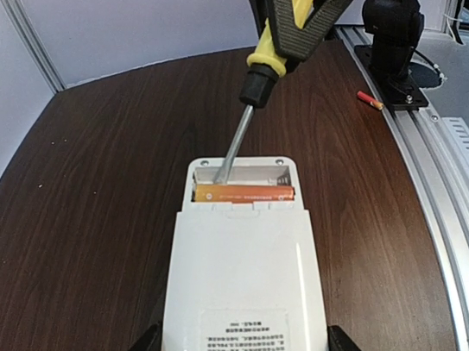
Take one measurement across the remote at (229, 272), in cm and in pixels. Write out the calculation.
Real span: about 5.4 cm
Edge pixels: (168, 272), (319, 272)
Span in pixels = 319 - 168 = 151 px
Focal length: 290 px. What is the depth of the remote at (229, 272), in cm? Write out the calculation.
Distance = focal length * real span / span in pixels = 290 * 5.4 / 151 = 10.4 cm
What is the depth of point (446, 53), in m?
0.447
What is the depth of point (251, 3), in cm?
13.9
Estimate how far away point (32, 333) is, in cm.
25.2
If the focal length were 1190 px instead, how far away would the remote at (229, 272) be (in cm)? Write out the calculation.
Distance = focal length * real span / span in pixels = 1190 * 5.4 / 151 = 42.6 cm
